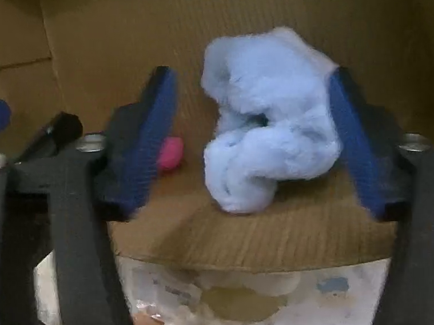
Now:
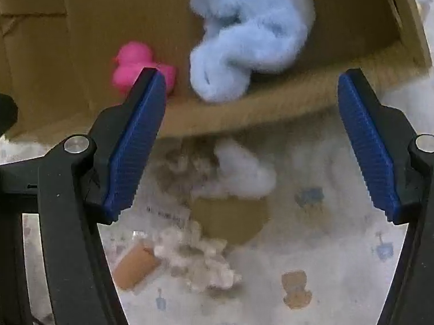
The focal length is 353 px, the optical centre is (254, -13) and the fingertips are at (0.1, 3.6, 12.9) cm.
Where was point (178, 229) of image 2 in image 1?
[189, 311]
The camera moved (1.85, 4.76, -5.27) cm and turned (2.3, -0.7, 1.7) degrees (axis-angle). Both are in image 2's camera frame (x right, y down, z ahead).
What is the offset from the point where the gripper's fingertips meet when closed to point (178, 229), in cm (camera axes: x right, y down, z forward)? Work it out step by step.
In image 1: (189, 311)
Lens distortion: too large to triangulate
Estimated depth ≈ 19.5 cm
Right of the camera ≈ -5.2 cm
Down from the camera ≈ 16.6 cm
Offset = (right, down, depth) − fingertips = (-5.2, 16.6, 19.5) − (0.1, 3.6, 12.9) = (-5.3, 13.0, 6.6) cm
Is that point where the fingertips would close? no
